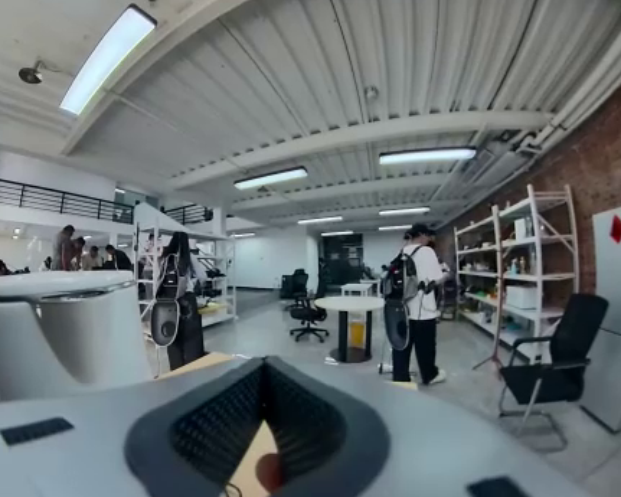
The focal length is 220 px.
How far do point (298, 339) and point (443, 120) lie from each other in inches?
142.09

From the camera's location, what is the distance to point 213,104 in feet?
6.009

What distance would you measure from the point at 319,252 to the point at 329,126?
3648 millimetres

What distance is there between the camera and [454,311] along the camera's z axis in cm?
451.4

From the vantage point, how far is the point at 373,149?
306.4 cm

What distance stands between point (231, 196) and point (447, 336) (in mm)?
5045

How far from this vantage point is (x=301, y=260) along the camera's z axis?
5.451 metres

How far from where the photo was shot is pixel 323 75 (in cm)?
167.0

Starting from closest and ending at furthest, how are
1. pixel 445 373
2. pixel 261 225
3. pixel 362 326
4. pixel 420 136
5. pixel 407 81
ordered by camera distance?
pixel 407 81 < pixel 445 373 < pixel 420 136 < pixel 362 326 < pixel 261 225

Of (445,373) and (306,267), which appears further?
(306,267)

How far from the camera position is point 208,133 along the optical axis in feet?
7.529

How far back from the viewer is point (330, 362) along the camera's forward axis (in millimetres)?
2600

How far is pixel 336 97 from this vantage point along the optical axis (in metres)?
1.967

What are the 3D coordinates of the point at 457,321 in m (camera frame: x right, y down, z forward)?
(2.984, 1.438, 4.001)

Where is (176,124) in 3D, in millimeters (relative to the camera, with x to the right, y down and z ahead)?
(-1486, -1455, 1995)

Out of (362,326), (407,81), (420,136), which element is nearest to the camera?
(407,81)

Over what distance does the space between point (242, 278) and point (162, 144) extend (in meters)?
4.296

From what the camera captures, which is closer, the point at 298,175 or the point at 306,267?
the point at 298,175

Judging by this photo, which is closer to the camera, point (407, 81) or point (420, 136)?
point (407, 81)

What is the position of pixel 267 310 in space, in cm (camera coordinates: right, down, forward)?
(-108.2, 160.7, 541.0)

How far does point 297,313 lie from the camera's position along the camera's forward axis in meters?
3.593

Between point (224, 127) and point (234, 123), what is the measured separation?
15.9cm

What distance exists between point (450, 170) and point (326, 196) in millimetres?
2471
